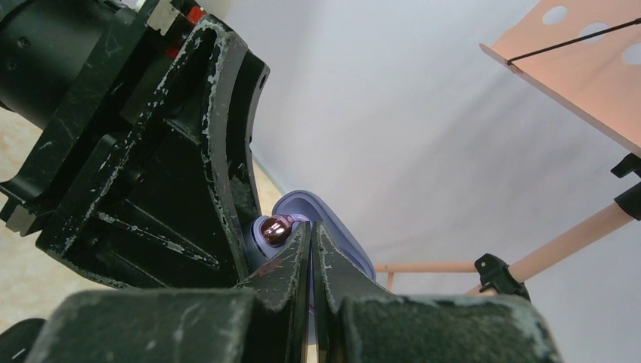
Prompt: What is the distance between point 163,48 and point 200,282, measured point to point? Give it in millimeters.
Response: Straight line: 87 mm.

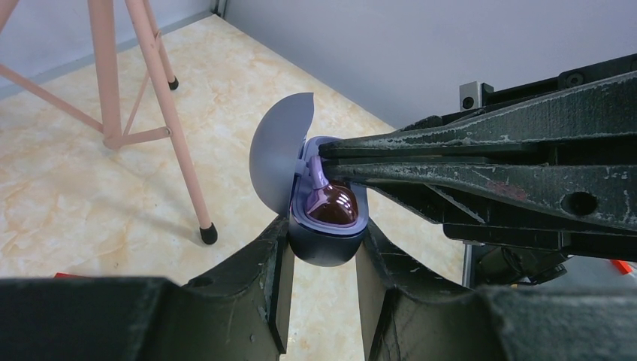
Prompt: What is the distance between point 426,106 and point 378,47, measured point to point? Give it in millimeters.
Response: Straight line: 175 mm.

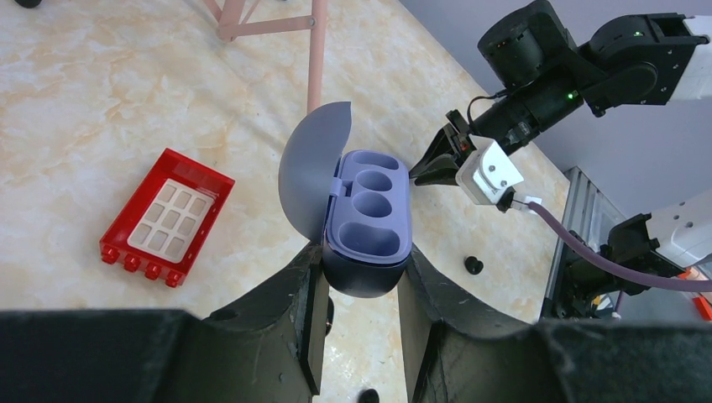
Prompt: What is the distance between point 145,159 and point 395,359, measured point to point? Give it in millimeters.
Response: Straight line: 310 mm.

